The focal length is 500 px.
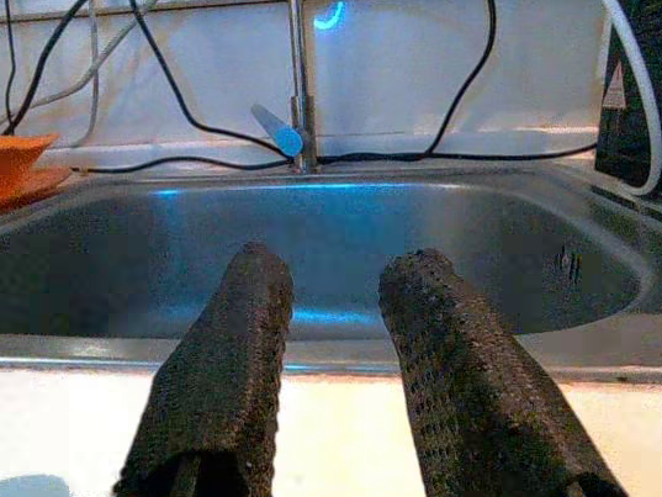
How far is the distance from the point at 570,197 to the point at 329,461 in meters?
0.377

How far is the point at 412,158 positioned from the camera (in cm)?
60.4

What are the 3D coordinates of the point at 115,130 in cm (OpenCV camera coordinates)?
(-28.5, -15.6, 63.5)

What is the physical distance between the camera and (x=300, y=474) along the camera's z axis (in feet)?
0.439

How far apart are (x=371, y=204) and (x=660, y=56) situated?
10.90 inches

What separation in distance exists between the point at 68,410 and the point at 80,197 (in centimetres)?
41.7

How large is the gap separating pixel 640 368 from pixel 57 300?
473mm

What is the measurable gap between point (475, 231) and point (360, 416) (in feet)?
1.246

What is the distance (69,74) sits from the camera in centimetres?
59.4

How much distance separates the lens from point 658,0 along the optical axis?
0.387m

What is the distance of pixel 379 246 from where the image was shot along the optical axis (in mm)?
549

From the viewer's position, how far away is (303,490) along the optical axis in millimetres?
129

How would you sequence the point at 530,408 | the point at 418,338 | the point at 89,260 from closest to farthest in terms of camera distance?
the point at 530,408 → the point at 418,338 → the point at 89,260

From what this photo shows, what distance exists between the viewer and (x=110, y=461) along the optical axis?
0.141m

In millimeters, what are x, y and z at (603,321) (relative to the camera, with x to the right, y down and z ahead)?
(112, 30, 210)

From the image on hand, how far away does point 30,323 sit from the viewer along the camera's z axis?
43.2 centimetres

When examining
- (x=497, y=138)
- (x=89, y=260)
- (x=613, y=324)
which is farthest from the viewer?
(x=497, y=138)

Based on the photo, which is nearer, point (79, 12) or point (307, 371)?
point (307, 371)

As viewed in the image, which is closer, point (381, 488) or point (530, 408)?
point (530, 408)

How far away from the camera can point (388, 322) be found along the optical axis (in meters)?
0.106

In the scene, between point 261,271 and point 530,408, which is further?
point 261,271

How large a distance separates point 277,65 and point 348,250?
241mm

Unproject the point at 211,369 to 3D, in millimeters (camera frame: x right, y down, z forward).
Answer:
(-16, 16, 65)
